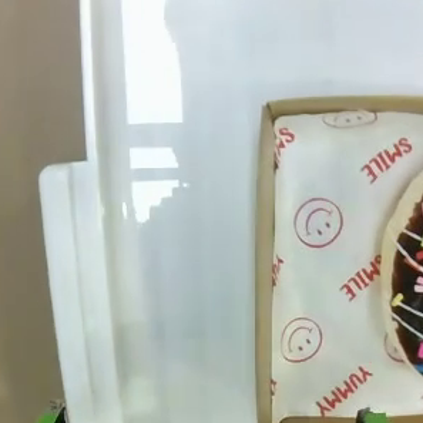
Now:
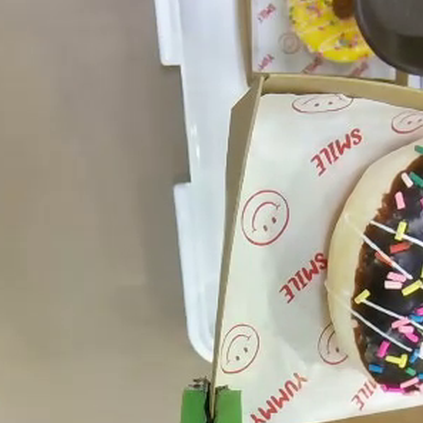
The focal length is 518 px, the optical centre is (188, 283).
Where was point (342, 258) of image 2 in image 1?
moved
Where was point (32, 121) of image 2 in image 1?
out of view
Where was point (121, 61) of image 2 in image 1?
out of view
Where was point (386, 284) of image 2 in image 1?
moved
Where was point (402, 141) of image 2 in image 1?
moved
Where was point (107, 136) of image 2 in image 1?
out of view
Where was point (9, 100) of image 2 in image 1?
out of view
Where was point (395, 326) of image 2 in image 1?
moved
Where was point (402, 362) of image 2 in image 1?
moved
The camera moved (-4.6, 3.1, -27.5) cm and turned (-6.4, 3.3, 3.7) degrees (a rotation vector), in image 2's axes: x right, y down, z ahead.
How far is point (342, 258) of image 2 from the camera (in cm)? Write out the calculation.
In image 1: it moved, so can't triangulate
Estimated depth ≈ 16.5 cm
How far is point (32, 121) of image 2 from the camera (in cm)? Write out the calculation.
In image 1: out of view, so can't triangulate
Estimated depth ≈ 42.6 cm
